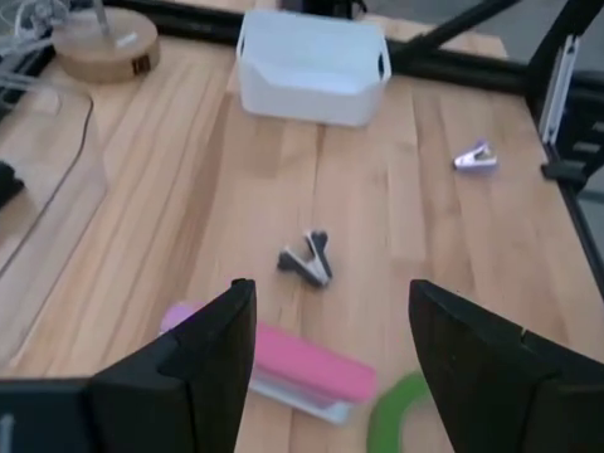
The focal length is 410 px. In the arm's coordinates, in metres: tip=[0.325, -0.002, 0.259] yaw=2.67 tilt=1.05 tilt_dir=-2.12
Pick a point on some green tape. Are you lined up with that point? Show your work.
Green tape: at (409, 391)
Going straight down, the gripper lands: below the image
Gap right in the image ≈ 0.112 m
Gap up in the image ≈ 0.060 m
Image right, in the arm's axes = (cos(yaw), sin(yaw)) = (cos(2.67), sin(2.67)) = (-0.891, 0.454)
Image up, in the arm's axes = (-sin(yaw), cos(yaw)) = (-0.454, -0.891)
Move = gap right * image right + gap up * image up = 0.112 * (-0.891, 0.454) + 0.060 * (-0.454, -0.891) = (-0.127, -0.003) m
New position = tip + move = (0.325, -0.002) + (-0.127, -0.003) = (0.198, -0.005) m
Length of the move = sqrt((-0.127)^2 + (-0.003)^2) = 0.127 m
Lined up (within 0.02 m)? 0.127 >= 0.02, so no
